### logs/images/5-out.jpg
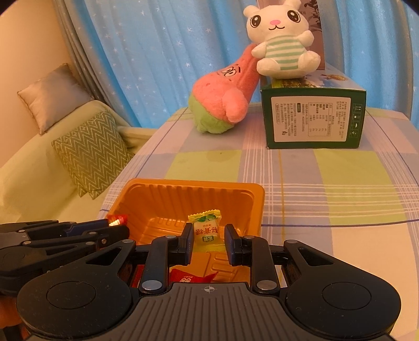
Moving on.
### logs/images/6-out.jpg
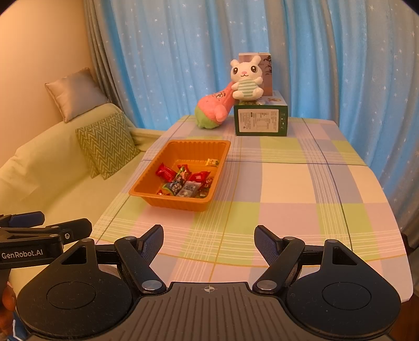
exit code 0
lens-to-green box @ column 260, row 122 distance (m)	0.701
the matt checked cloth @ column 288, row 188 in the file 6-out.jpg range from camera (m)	0.496
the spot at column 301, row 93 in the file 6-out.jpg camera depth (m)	0.888
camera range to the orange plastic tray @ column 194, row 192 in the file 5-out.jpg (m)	0.265
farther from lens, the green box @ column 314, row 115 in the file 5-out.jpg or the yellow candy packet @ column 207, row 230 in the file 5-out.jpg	green box
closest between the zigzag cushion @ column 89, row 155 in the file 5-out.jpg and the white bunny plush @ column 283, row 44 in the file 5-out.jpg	white bunny plush
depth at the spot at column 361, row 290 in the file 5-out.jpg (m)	0.044
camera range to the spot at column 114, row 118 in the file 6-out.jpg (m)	1.283
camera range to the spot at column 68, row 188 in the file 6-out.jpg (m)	1.165
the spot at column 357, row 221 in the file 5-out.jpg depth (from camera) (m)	0.221
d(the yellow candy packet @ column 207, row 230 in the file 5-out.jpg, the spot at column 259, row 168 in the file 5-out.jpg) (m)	0.235
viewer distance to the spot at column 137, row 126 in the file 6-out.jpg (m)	1.594
